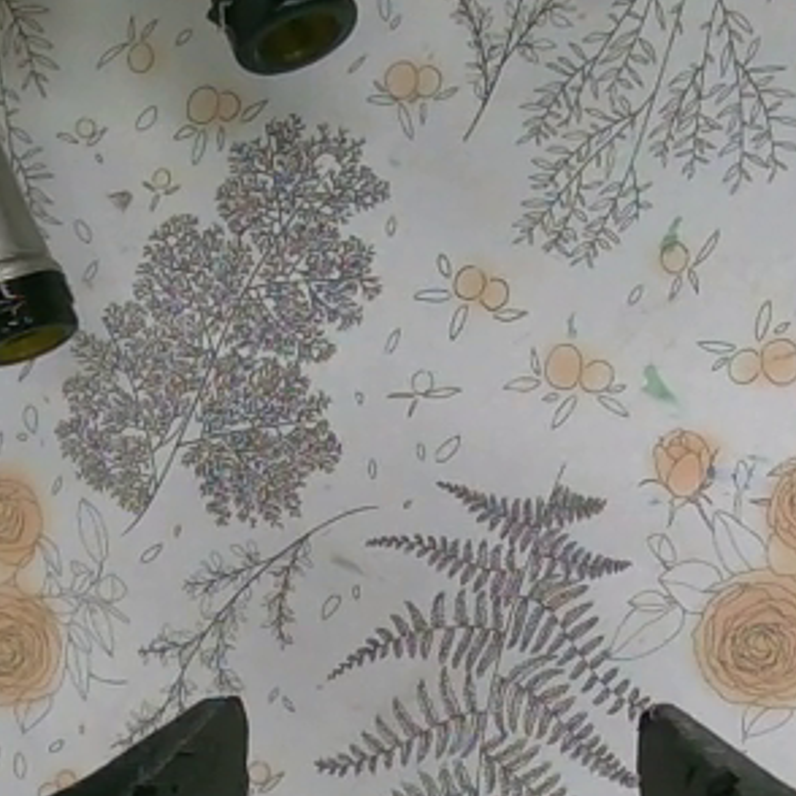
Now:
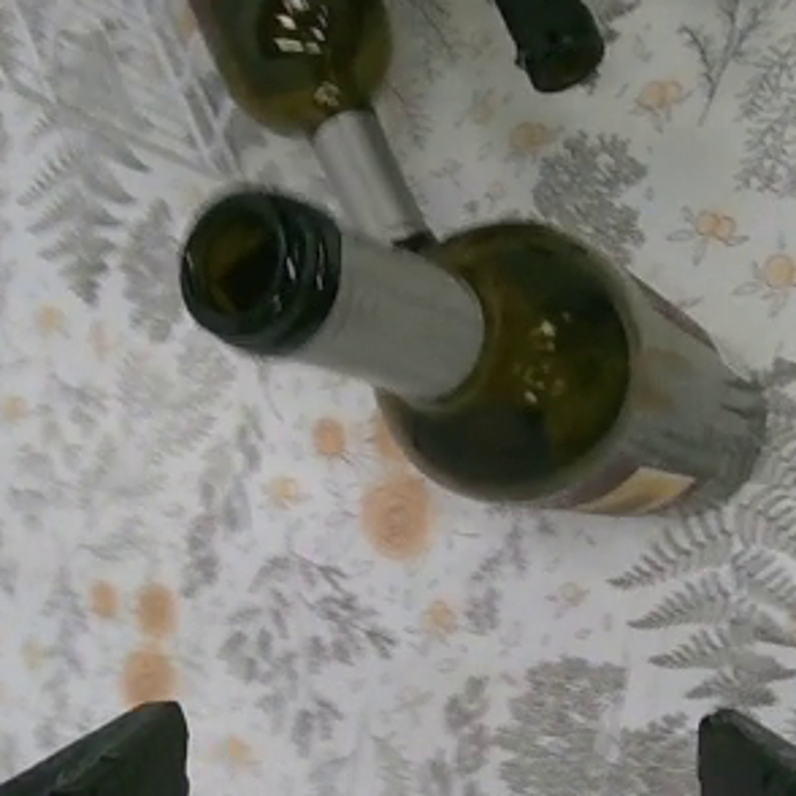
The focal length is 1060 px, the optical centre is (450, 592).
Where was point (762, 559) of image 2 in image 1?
[522, 750]
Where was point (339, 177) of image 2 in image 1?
out of view
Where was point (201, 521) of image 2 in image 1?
out of view
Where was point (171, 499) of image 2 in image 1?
out of view
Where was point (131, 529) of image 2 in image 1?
out of view
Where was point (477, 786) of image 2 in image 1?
out of view
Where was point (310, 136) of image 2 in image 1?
out of view
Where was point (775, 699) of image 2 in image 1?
out of view
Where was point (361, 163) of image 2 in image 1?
out of view
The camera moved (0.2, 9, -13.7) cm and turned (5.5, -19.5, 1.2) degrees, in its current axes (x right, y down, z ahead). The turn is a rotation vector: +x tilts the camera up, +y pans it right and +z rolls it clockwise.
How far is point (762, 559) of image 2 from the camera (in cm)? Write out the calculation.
In image 1: (522, 750)
Lens distortion: small
With the camera's turn undone = (522, 750) rotated by (-5.5, 19.5, -1.2) degrees = (919, 870)
Disparity in y = 870 − 559 = 311 px
Pixels from centre = 870 − 592 = 278 px
Depth = (focal length × move down − pixels from centre × move ahead) ÷ disparity = (1060 × 9 − 278 × (-13.7)) ÷ 311 = (9540 − (-3808.6)) ÷ 311 = 13348.6 ÷ 311 = 42.9 cm
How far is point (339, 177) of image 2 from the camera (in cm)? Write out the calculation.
In image 1: out of view, so can't triangulate
Depth ≈ 41.3 cm
